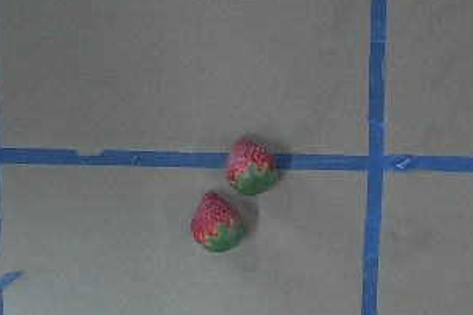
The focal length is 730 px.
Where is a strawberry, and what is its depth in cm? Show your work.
Pixel: (251, 172)
Edge pixels: (228, 156), (273, 183)
Apparent size = sqrt((273 - 228)**2 + (183 - 156)**2) = 52 px
Actual size ~ 3.1 cm
Distance from the camera = focal length * actual size / apparent size = 730 * 3.1 / 52 = 43.5 cm
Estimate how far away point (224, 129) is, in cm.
46.3
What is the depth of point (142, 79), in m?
0.46
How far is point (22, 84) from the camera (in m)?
0.46
